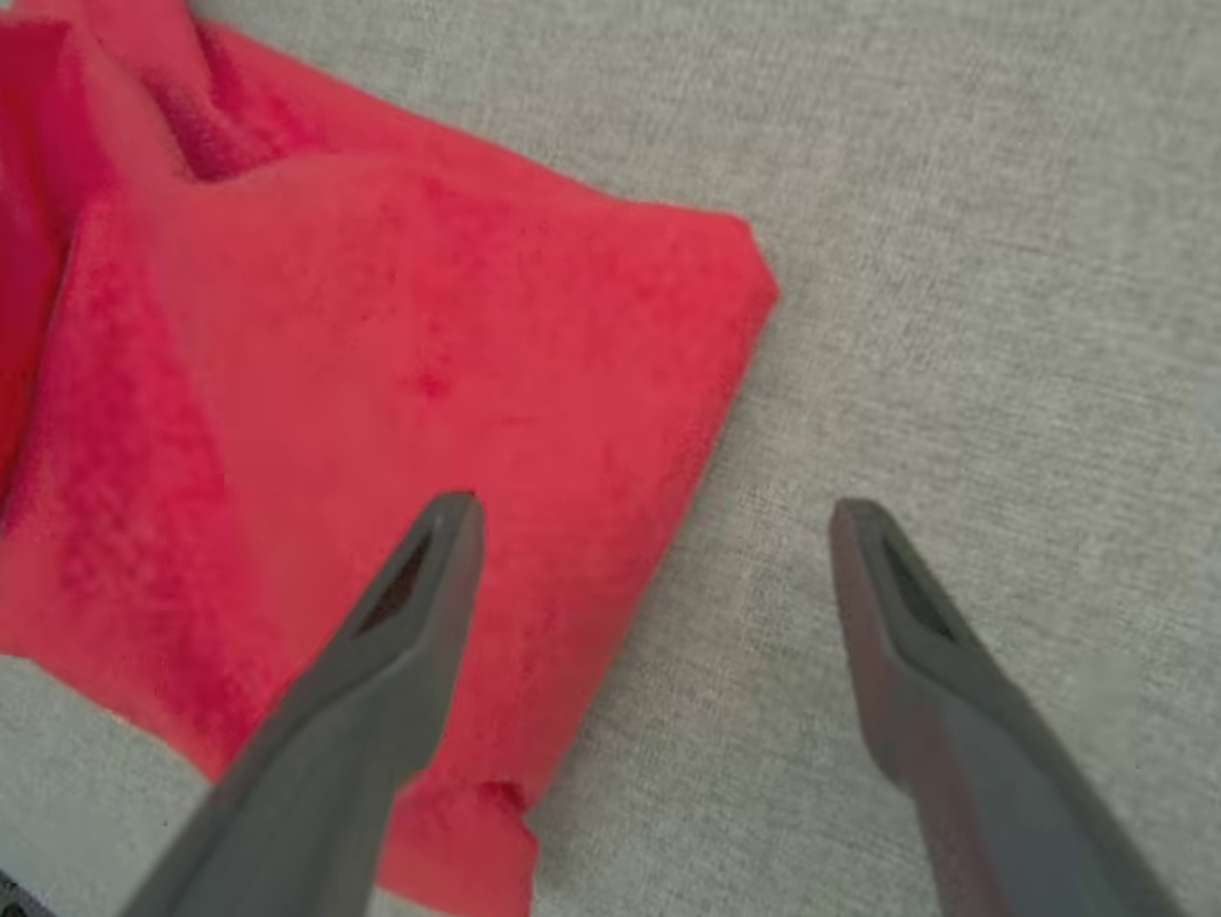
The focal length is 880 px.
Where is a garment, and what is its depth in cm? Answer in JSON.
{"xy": [339, 389], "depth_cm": 16.8}
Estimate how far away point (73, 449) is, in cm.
18.0
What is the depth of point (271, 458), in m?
0.172
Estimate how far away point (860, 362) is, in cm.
16.4
